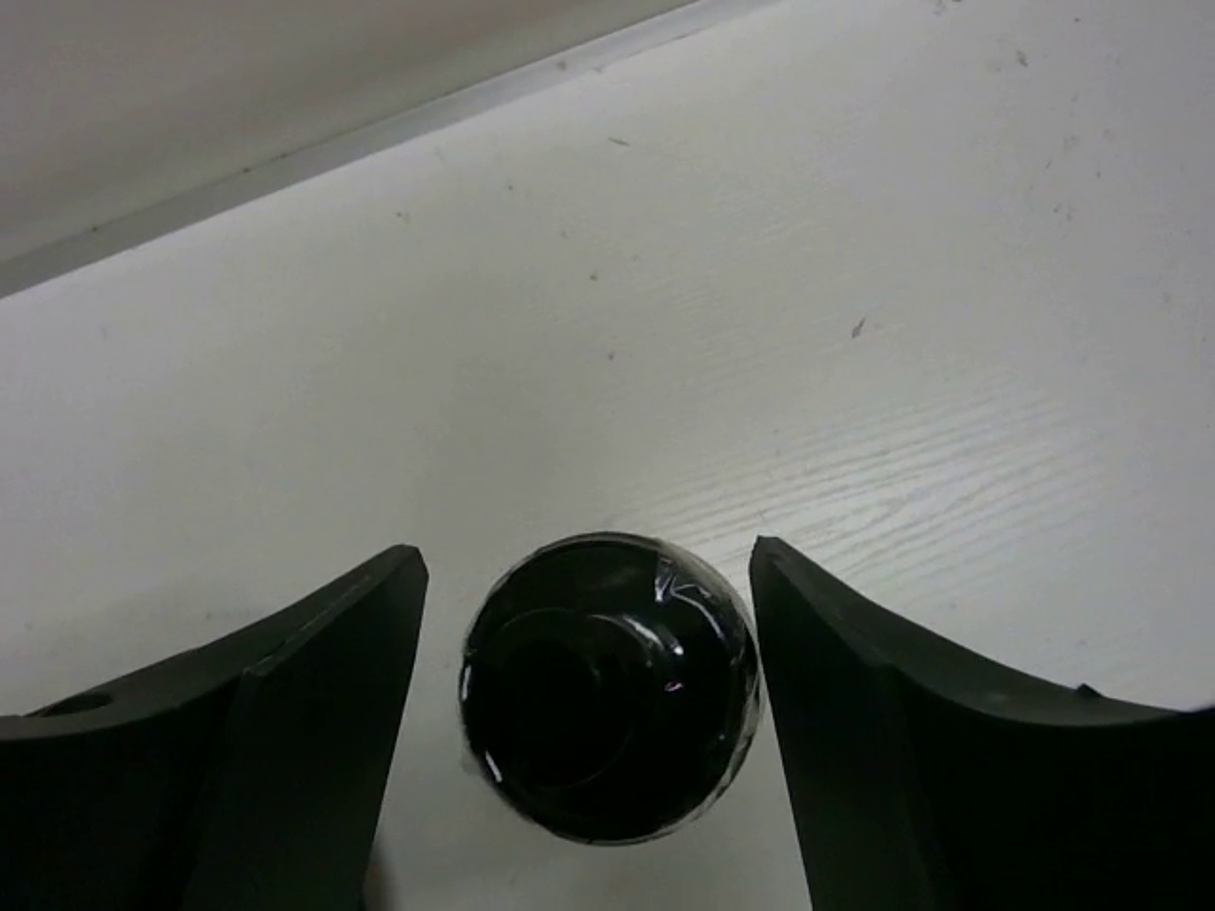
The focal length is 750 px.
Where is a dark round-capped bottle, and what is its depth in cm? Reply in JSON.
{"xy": [614, 693], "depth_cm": 10.1}
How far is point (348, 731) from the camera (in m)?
0.11
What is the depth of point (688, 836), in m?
0.23
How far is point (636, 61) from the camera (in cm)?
29.7
